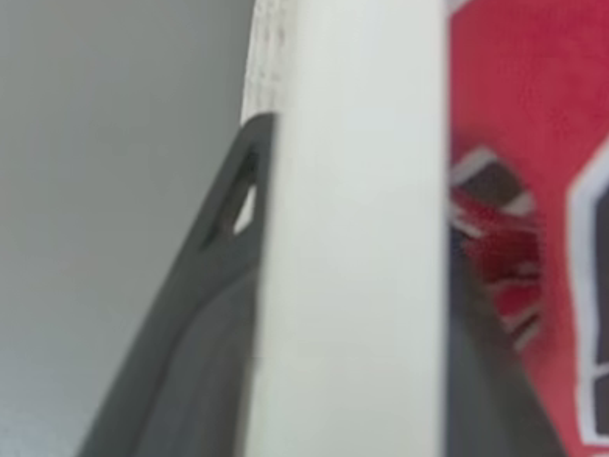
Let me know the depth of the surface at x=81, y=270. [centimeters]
21.8

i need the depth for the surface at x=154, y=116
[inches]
8.6

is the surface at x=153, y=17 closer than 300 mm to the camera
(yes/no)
yes

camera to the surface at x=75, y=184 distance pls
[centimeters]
21.2

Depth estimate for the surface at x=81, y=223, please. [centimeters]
21.6

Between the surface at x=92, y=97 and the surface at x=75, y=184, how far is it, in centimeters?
2.5

